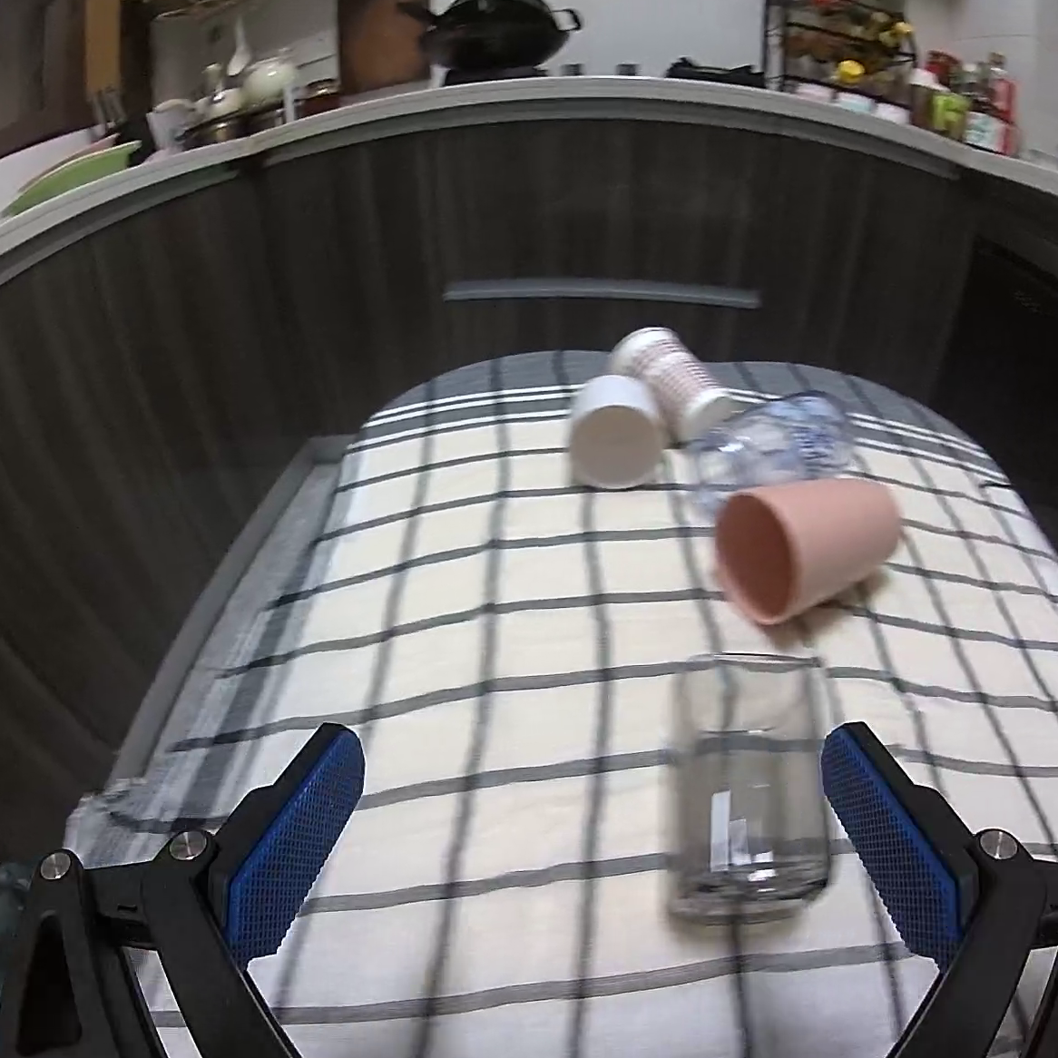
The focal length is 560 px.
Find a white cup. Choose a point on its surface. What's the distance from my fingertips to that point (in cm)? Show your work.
Where the fingertips would meet: at (593, 714), depth ≈ 13.1 cm
White cup: at (616, 426), depth ≈ 36.4 cm
Forward = object depth - fingertip depth = 36.4 - 13.1 = 23.3 cm
Right of the fingertips ≈ 1.5 cm
Down from the fingertips ≈ -13.1 cm
Distance = sqrt(forward^2 + right^2 + down^2) = sqrt(23.3^2 + 1.5^2 + (-13.1)^2) = 26.8 cm
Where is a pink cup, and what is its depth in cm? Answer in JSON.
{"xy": [762, 553], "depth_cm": 31.2}
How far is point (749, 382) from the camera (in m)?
0.525
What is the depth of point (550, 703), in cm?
27.2
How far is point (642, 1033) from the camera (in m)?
0.158
